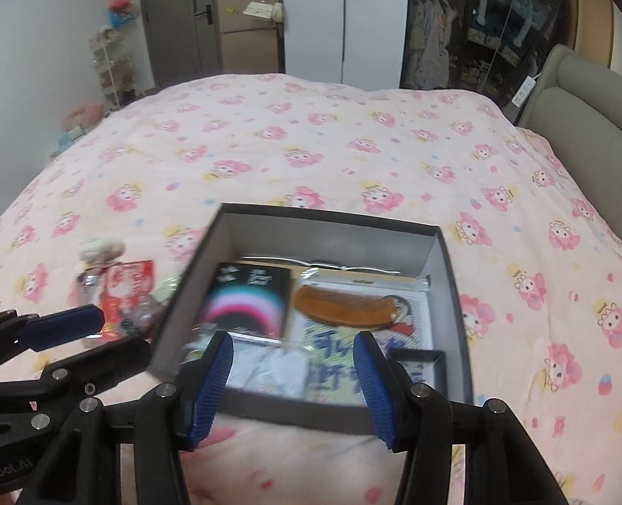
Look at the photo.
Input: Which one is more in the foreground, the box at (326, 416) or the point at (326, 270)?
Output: The box at (326, 416)
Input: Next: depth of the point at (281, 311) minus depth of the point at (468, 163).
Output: -293mm
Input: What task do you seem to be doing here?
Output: Picking or placing small items
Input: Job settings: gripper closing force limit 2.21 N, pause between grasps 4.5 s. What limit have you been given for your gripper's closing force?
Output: My gripper's closing force limit is 2.21 N.
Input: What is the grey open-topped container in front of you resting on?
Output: A bed with a pink-patterned cover
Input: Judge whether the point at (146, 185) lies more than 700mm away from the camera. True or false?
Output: False
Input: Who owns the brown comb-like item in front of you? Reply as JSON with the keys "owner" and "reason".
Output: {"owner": null, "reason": "The photo can't show who owns it."}
